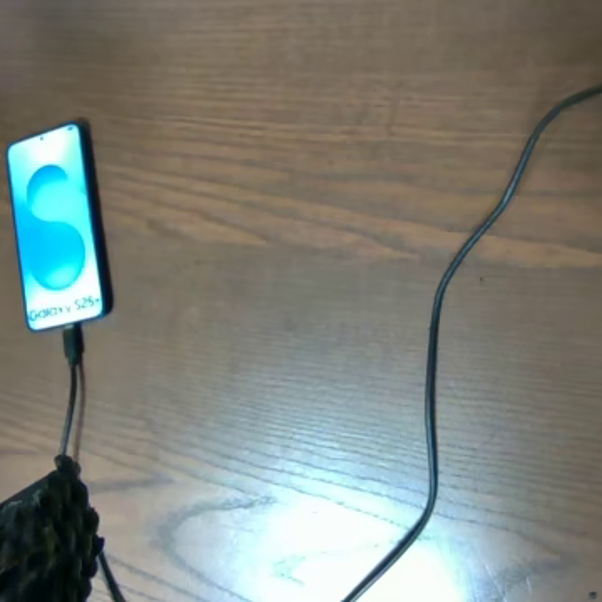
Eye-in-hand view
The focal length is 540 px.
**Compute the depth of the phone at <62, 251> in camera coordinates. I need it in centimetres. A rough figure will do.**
42 cm.

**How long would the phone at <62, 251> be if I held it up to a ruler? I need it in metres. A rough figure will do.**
0.16 m.

